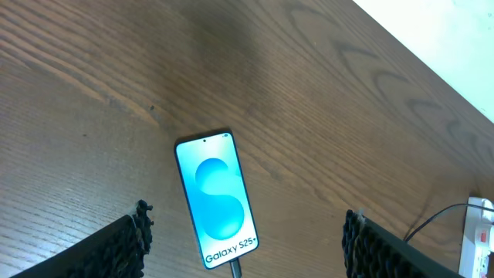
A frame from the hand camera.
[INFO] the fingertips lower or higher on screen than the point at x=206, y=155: lower
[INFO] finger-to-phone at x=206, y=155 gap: 8.4 inches
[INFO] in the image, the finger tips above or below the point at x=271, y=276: above
